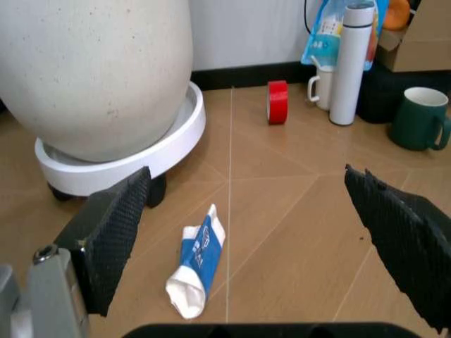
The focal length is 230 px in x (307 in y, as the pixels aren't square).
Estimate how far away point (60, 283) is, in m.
0.062
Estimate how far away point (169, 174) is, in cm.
56.6
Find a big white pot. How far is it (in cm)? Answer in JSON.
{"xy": [96, 70], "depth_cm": 34.9}
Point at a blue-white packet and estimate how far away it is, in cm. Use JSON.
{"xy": [188, 285], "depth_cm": 32.6}
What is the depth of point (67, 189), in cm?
44.3
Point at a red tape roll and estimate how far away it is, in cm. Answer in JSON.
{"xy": [277, 88], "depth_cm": 63.5}
